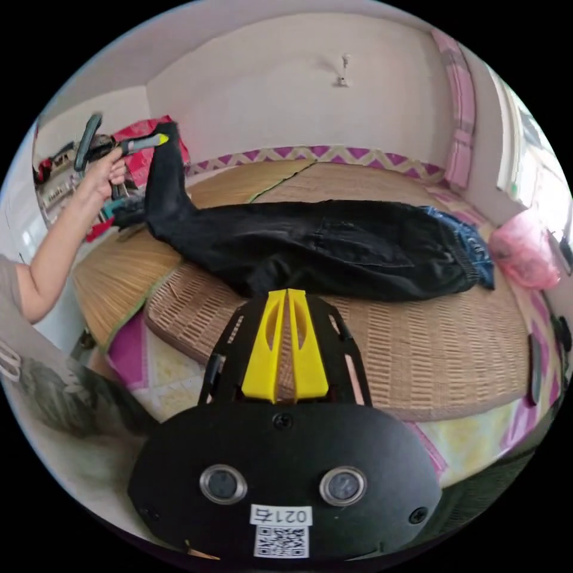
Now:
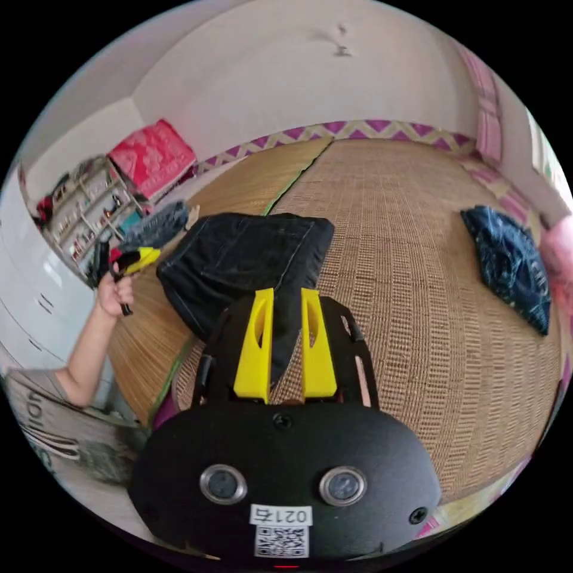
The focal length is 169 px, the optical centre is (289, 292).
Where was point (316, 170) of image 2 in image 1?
[295, 180]
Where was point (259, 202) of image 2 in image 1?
[245, 194]
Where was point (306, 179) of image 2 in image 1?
[286, 184]
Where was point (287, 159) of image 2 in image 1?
[273, 171]
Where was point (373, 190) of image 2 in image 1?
[339, 193]
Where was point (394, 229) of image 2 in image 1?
hidden
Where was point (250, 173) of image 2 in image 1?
[239, 177]
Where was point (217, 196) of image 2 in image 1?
[207, 188]
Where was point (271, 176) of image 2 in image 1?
[257, 179]
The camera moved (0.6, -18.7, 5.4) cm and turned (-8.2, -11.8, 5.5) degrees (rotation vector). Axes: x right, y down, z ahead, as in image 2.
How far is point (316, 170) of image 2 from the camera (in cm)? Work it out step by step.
Same point in image 1: (295, 180)
Lens distortion: too large to triangulate
Depth by eye: about 67.1 cm
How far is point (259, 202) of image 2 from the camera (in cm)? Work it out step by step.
Same point in image 1: (245, 194)
Lens distortion: too large to triangulate
Depth by eye: about 57.2 cm
